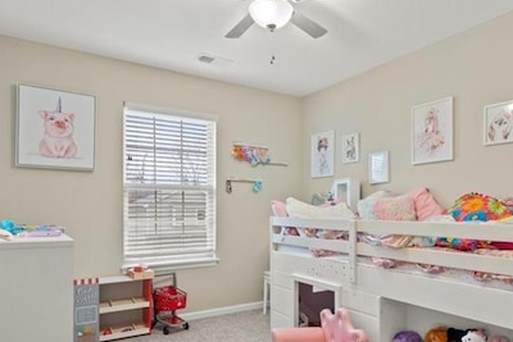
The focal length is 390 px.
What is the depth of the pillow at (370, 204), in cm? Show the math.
Edge pixels: (381, 190), (362, 218)
True size: about 29.9 cm
Size in the image = sqrt((381 - 362)^2 + (218 - 190)^2) = 34 px
Depth = focal length * true size / size in the image = 390 * 29.9 / 34 = 343.0 cm
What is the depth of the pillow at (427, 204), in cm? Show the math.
Edge pixels: (423, 188), (432, 219)
True size: about 26.3 cm
Size in the image = sqrt((432 - 423)^2 + (219 - 188)^2) = 32 px
Depth = focal length * true size / size in the image = 390 * 26.3 / 32 = 320.5 cm
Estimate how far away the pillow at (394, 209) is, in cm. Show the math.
Edge pixels: (372, 208), (415, 208)
True size: about 34.6 cm
Size in the image = 415 - 372 = 43 px
Depth = focal length * true size / size in the image = 390 * 34.6 / 43 = 313.8 cm
